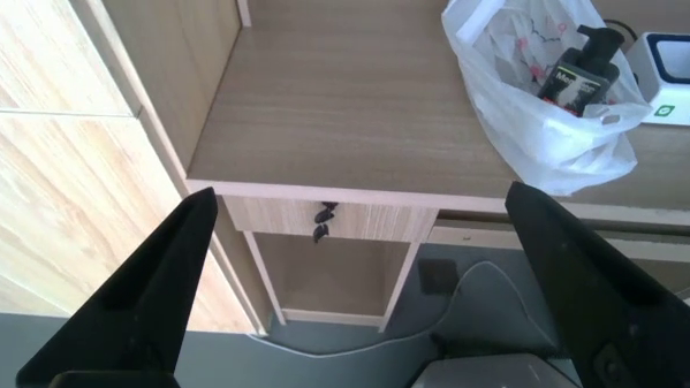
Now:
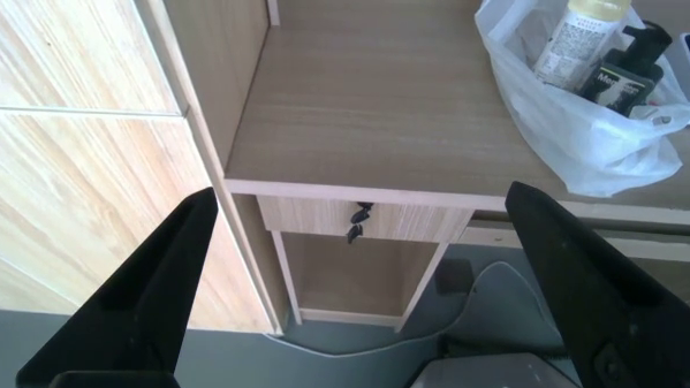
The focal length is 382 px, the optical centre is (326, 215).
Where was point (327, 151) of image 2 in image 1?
[291, 151]
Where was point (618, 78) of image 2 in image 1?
[574, 77]
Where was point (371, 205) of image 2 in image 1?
[335, 205]
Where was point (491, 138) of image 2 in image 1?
[455, 137]
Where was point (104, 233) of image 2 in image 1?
[74, 233]
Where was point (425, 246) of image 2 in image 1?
[399, 246]
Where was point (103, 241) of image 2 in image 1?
[74, 241]
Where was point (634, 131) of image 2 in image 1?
[583, 130]
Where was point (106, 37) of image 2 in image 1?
[48, 38]
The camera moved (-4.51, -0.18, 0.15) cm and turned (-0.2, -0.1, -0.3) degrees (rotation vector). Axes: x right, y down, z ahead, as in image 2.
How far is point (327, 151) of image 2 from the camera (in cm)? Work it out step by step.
Match in image 1: (291, 151)
Lens distortion: small
With the camera's turn undone = (291, 151) rotated by (0.2, 0.1, 0.3) degrees = (292, 149)
Parallax in x = 292 - 327 = -35 px
Pixels from centre = 292 - 326 = -34 px
Depth = (focal length * move right - pixels from centre * move ahead) / parallax = (382 * (-4.51) - (-34) * 0.15) / (-35) = (-1722.82 - (-5.1)) / (-35) = -1717.72 / (-35) = 49.1 cm
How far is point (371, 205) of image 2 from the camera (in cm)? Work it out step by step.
Match in image 1: (335, 205)
Lens distortion: small
With the camera's turn undone = (335, 205) rotated by (0.2, 0.1, 0.3) degrees = (336, 204)
Parallax in x = 336 - 371 = -35 px
Pixels from centre = 336 - 326 = 10 px
Depth = (focal length * move right - pixels from centre * move ahead) / parallax = (382 * (-4.51) - 10 * 0.15) / (-35) = (-1722.82 - 1.5) / (-35) = -1724.32 / (-35) = 49.3 cm
